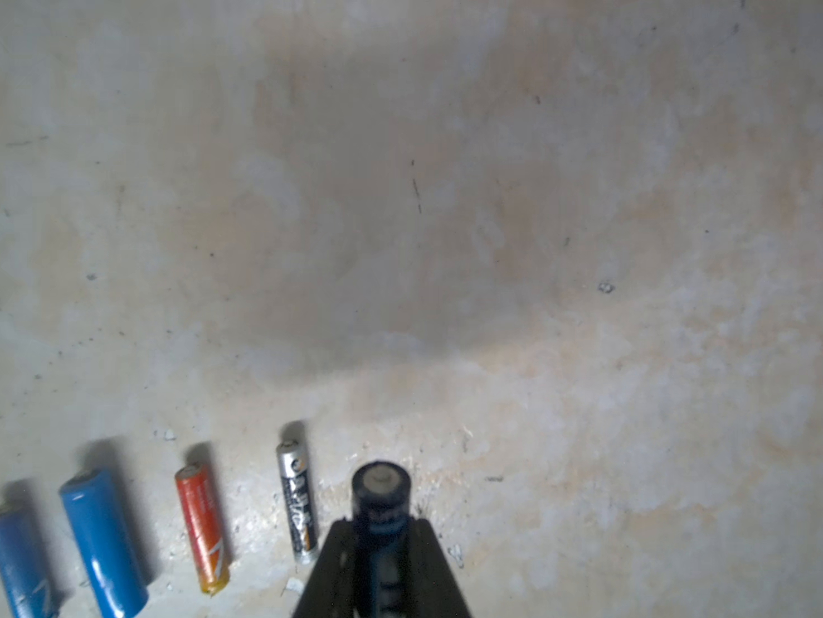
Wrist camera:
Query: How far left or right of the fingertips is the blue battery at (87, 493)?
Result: 90mm to the left, approximately.
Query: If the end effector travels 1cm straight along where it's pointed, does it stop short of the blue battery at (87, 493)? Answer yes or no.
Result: yes
